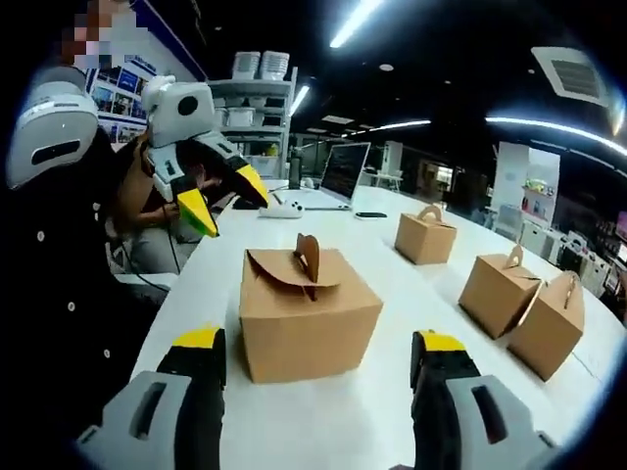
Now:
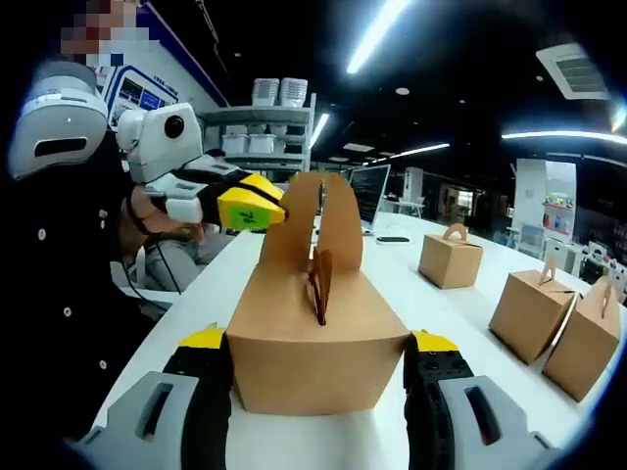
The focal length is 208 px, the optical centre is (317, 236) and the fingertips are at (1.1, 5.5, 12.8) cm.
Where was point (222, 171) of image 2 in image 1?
[226, 154]
